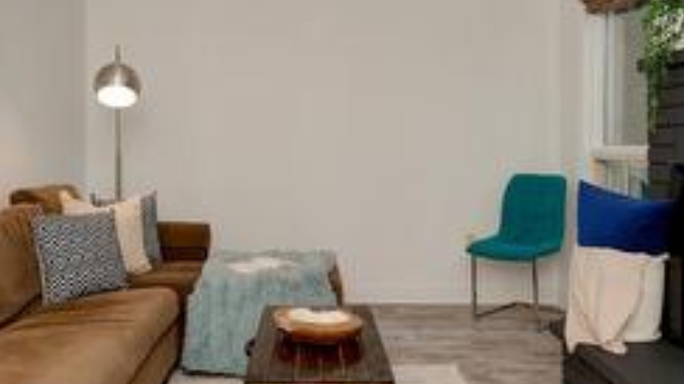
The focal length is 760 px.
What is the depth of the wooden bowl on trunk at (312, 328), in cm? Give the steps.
Edges: (274, 324), (363, 326)
Real size ≈ 27.8 cm
Apparent size = sqrt((363 - 274)^2 + (326 - 324)^2) = 89 px
Distance = focal length * real size / apparent size = 760 * 27.8 / 89 = 237.4 cm
